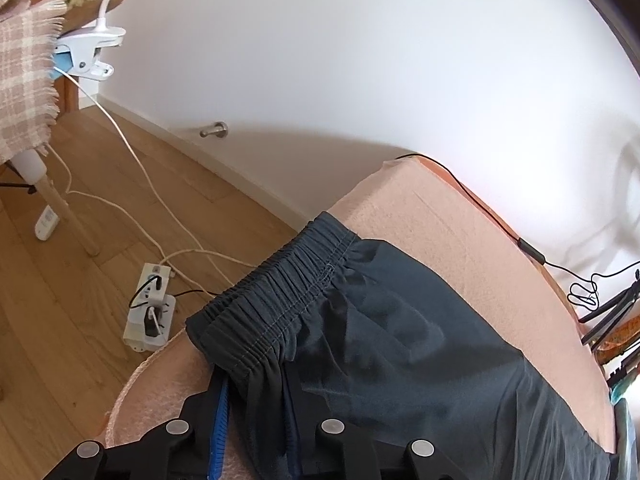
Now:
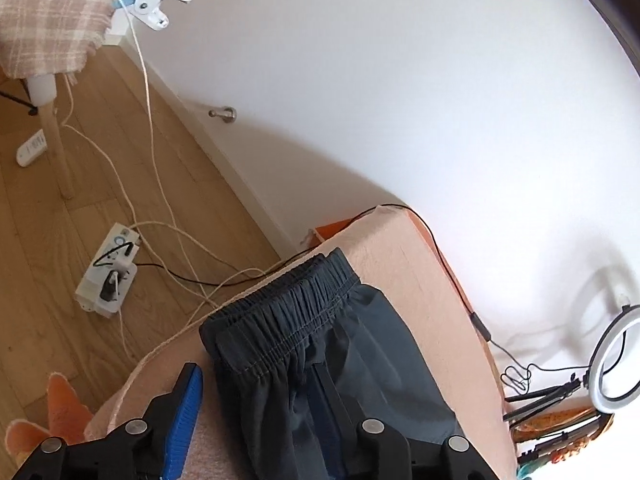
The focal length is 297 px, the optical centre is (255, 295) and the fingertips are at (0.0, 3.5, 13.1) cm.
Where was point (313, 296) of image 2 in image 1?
[295, 273]
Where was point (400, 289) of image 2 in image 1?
[424, 235]
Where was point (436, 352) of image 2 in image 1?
[483, 292]
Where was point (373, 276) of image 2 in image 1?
[386, 229]
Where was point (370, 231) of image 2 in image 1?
[375, 187]
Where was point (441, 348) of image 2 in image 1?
[489, 286]
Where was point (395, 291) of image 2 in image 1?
[418, 238]
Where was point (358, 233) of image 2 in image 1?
[361, 193]
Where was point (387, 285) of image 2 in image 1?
[406, 234]
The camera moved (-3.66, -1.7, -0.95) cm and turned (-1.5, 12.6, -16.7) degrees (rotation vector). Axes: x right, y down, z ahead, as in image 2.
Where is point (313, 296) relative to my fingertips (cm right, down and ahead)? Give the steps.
Same point in image 1: (295, 273)
Lens distortion: small
Without the rotation = (295, 273) rotated by (1.5, -12.6, 16.7) degrees = (236, 268)
Shift in x = 236 − 313 = -77 px
Pixels from centre = 236 − 255 = -19 px
Depth = (focal length × move right − pixels from centre × move ahead) ÷ shift = (297 × (-3.66) − (-19) × (-0.95)) ÷ (-77) = (-1087.02 − 18.05) ÷ (-77) = -1105.07 ÷ (-77) = 14.4 cm
Right of the camera = (x − centre x) × depth ÷ focal length = (313 − 255) × 14.4 ÷ 297 = 2.8 cm
Down from the camera = (y − centre y) × depth ÷ focal length = (296 − 295) × 14.4 ÷ 297 = 0.0 cm
Offset = (right, down, depth) − fingertips = (2.8, 0.0, 14.4) − (0.0, 3.5, 13.1) = (2.8, -3.5, 1.3) cm
Between the fingers? no
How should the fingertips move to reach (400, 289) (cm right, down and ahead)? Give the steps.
Same point in image 1: (424, 235)
Lens distortion: too large to triangulate
Estimated depth ≈ 27.6 cm
Right of the camera ≈ 14.8 cm
Down from the camera ≈ -0.6 cm
Offset = (right, down, depth) − fingertips = (14.8, -0.6, 27.6) − (0.0, 3.5, 13.1) = (14.8, -4.1, 14.5) cm
Between the fingers? no
